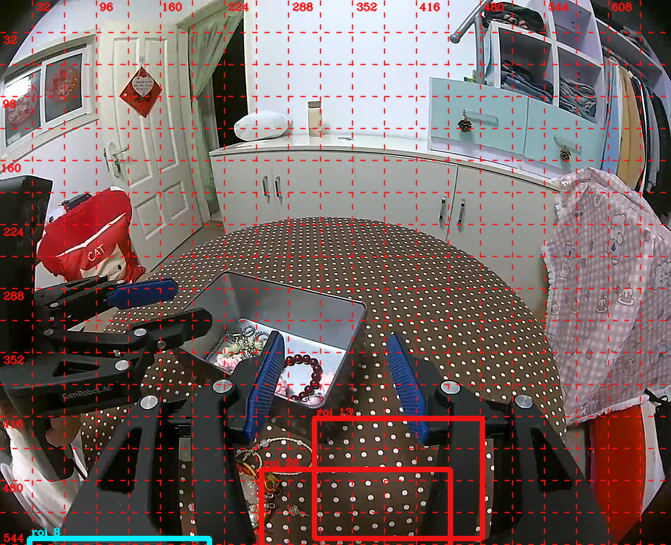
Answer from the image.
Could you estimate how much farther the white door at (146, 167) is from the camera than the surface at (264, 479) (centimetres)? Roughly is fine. 127 centimetres
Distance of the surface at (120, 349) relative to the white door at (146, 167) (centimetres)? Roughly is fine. 199 centimetres
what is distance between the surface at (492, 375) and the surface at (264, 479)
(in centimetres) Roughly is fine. 21 centimetres
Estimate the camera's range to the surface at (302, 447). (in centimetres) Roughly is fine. 16 centimetres
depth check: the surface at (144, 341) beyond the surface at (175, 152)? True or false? false
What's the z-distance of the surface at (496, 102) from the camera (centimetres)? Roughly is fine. 62 centimetres
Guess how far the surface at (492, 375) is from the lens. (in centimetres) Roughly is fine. 20 centimetres
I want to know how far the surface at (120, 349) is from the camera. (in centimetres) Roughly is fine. 9 centimetres
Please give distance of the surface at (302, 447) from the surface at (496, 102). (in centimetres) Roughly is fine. 104 centimetres
